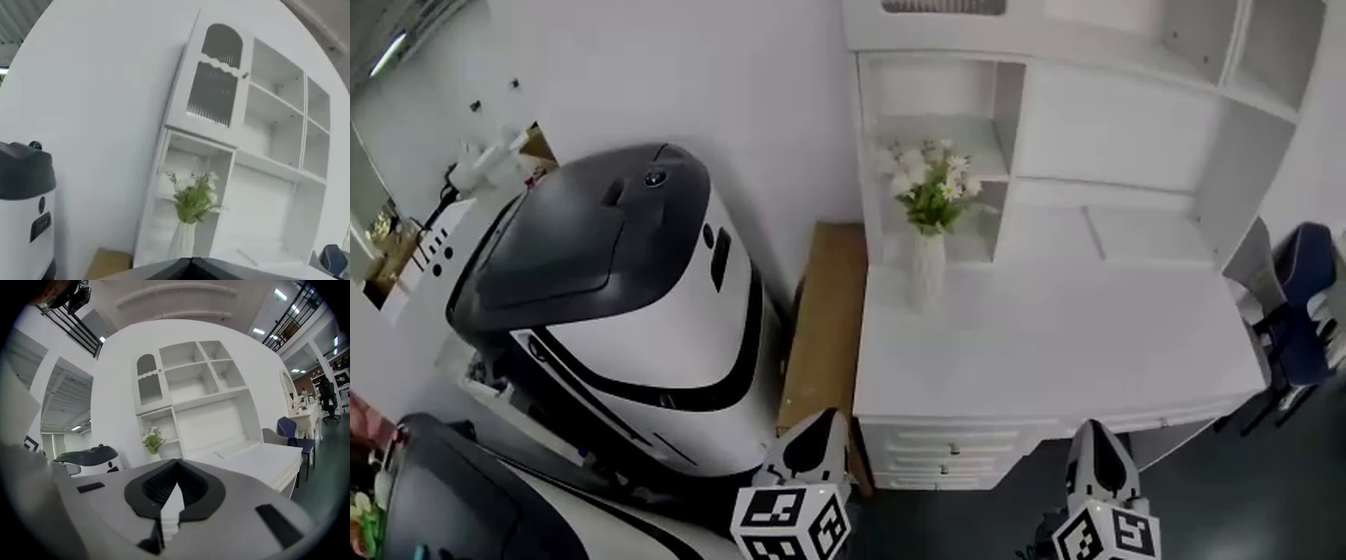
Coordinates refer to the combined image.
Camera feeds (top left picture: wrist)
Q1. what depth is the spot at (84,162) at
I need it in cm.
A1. about 72.5 centimeters

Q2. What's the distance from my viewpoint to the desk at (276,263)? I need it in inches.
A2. about 22.7 inches

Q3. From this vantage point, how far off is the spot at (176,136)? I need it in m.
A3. about 0.606 meters

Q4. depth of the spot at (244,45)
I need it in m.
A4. about 0.725 meters

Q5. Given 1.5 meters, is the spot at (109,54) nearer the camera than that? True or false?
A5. true

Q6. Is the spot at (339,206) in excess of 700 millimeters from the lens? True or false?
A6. true

